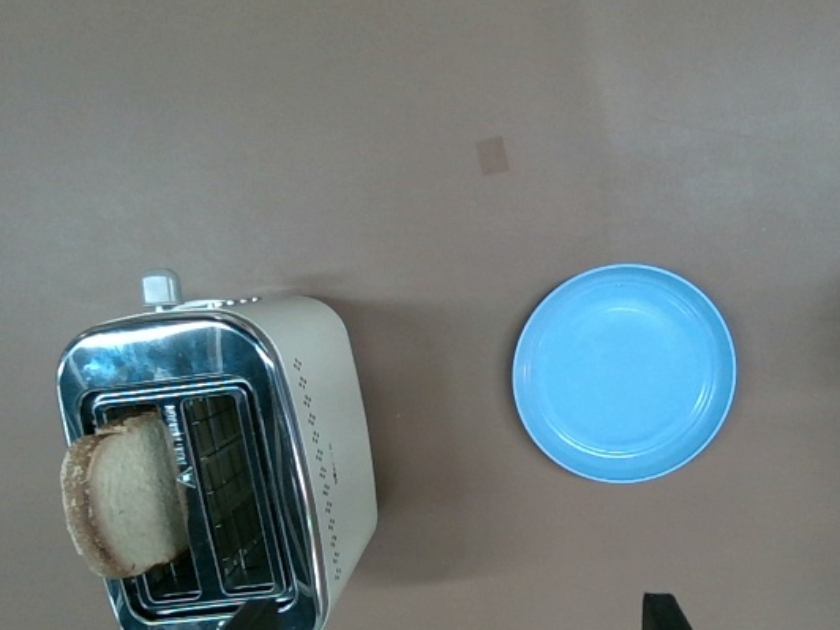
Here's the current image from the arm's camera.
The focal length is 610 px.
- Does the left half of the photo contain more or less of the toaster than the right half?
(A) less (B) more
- (B) more
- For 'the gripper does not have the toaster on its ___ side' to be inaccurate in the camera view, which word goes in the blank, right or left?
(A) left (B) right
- (A) left
